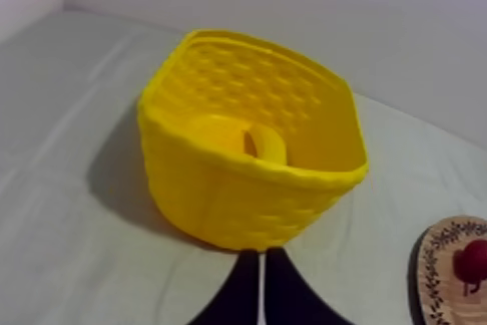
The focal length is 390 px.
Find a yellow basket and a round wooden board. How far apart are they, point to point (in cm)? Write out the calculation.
Yellow basket: at (233, 85), depth ≈ 47.2 cm
Round wooden board: at (472, 321), depth ≈ 37.3 cm
Gap in the image plane ≈ 39.0 cm
Depth gap = 47.2 - 37.3 = 9.9 cm
Total distance = sqrt(gap in the image plane^2 + depth gap^2) = sqrt(39.0^2 + 9.9^2) = 40.2 cm
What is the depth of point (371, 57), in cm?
64.6
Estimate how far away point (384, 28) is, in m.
0.609
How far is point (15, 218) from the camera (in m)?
0.310
